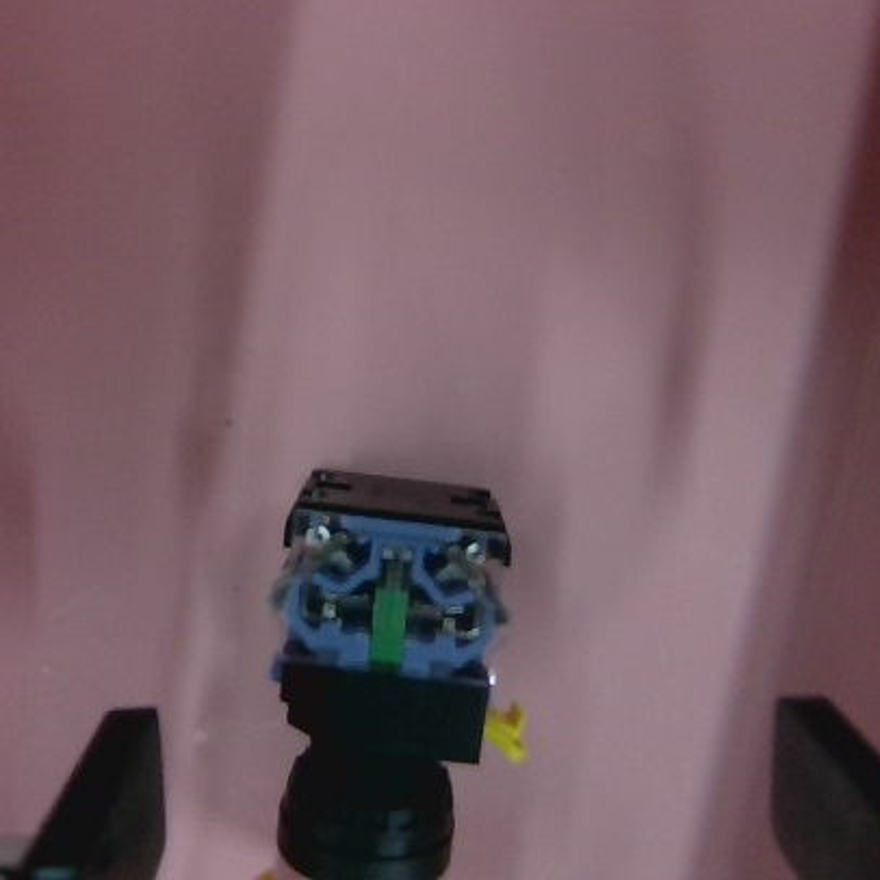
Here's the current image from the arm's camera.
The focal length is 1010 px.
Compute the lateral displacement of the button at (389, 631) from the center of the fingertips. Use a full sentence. In the left-right direction, the button at (389, 631) is displaced from the claw by 0.011 meters to the left.
